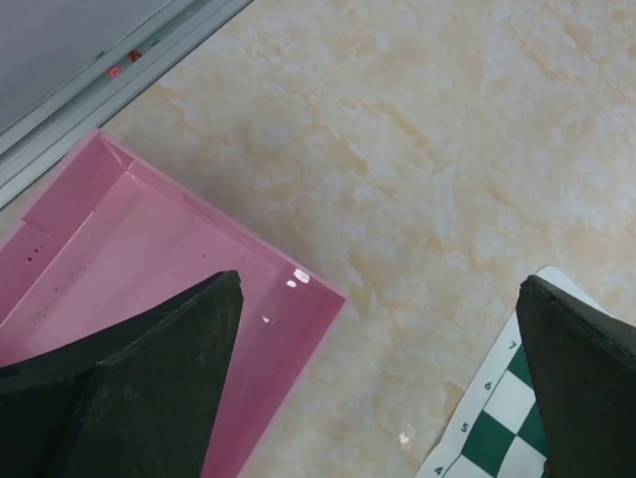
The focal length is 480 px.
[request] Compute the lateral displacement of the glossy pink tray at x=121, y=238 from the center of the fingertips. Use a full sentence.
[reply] The left/right gap between the gripper fingers and the glossy pink tray at x=121, y=238 measures 0.166 meters to the left.
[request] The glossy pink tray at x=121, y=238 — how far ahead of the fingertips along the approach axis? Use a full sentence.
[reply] Along the gripper's pointing direction, the glossy pink tray at x=121, y=238 lies ahead of the fingertips by 0.111 meters.
